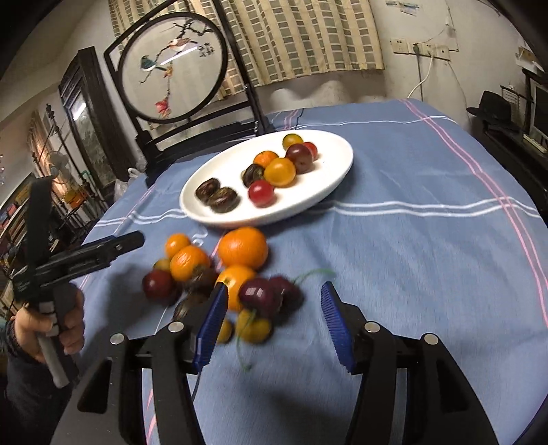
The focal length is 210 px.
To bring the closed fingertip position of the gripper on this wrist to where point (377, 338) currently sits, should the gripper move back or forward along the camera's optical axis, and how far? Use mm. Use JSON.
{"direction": "back", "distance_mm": 63}

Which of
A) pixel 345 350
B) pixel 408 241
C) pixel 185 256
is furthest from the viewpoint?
pixel 185 256

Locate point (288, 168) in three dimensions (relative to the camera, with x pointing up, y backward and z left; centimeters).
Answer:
(8.1, -25.5, -1.6)

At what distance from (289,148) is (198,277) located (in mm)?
209

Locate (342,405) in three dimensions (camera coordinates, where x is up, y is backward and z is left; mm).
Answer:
(-108, -94, -42)

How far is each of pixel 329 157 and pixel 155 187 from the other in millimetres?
398

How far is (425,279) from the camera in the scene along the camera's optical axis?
0.448 ft

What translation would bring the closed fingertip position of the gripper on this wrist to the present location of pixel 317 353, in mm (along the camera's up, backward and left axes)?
(-46, 3, -28)

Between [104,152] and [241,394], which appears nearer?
[241,394]

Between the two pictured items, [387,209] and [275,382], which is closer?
[275,382]

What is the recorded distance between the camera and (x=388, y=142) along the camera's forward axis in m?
0.306

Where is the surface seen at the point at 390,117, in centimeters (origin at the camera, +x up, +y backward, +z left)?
(27.2, -38.7, -27.3)

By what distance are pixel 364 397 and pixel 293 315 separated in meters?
0.113

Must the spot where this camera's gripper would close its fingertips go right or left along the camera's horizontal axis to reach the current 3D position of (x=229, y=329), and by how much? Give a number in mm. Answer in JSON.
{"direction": "left", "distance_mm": 37}

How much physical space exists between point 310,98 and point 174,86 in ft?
2.547

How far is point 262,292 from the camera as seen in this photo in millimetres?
127

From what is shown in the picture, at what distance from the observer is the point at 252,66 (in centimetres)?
75.2

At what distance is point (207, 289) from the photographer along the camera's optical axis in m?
0.166

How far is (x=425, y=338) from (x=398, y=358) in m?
0.014

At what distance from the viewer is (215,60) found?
0.334 metres

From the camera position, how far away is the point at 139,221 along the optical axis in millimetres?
353

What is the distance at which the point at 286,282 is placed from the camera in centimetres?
15.1

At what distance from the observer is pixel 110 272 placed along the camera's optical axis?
266 mm

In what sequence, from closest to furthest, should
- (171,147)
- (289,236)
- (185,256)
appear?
(185,256) < (289,236) < (171,147)

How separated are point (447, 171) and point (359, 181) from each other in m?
0.136

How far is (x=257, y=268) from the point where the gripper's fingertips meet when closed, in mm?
59

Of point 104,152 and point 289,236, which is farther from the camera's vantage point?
point 104,152
